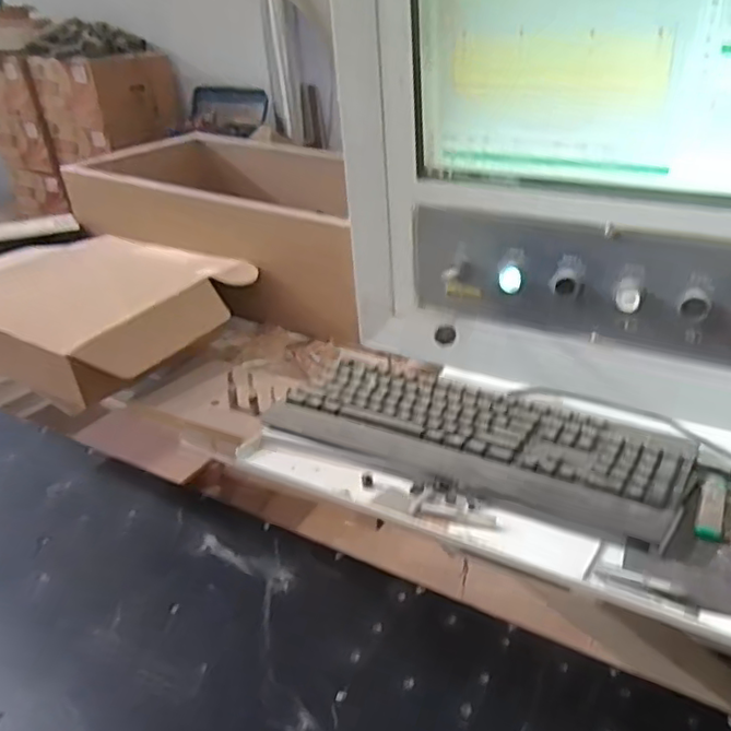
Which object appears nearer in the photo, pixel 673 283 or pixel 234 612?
pixel 673 283

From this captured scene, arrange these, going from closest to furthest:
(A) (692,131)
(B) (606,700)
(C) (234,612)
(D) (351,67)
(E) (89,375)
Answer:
(A) (692,131)
(B) (606,700)
(D) (351,67)
(C) (234,612)
(E) (89,375)

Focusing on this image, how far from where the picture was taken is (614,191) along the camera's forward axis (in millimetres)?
642

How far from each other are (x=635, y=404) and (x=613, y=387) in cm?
3.1

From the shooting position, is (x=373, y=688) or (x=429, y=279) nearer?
(x=373, y=688)

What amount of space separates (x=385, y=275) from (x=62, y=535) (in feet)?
1.958

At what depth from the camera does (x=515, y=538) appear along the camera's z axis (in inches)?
23.14

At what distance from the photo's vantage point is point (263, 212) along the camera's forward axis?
1478 mm

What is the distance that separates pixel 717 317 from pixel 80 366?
0.786 metres

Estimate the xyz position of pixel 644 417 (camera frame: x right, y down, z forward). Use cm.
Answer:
(30.6, 5.9, 68.8)

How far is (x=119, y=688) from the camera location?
74.7cm

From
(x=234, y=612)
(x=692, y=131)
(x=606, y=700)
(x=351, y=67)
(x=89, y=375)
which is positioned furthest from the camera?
(x=89, y=375)

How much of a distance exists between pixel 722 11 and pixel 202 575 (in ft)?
2.713

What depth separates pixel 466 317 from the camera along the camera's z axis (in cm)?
78.2

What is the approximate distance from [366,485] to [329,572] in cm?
24.0

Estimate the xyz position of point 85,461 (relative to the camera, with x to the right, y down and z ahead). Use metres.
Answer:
(-0.444, 0.163, 1.126)

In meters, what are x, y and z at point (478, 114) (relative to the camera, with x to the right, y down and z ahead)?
(0.120, -0.253, 0.695)

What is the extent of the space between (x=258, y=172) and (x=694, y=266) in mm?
1151

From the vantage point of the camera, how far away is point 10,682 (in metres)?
0.766

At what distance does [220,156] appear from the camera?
155.1cm

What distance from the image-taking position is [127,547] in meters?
0.937

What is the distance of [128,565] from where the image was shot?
0.907m

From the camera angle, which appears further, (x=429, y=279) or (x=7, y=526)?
(x=7, y=526)
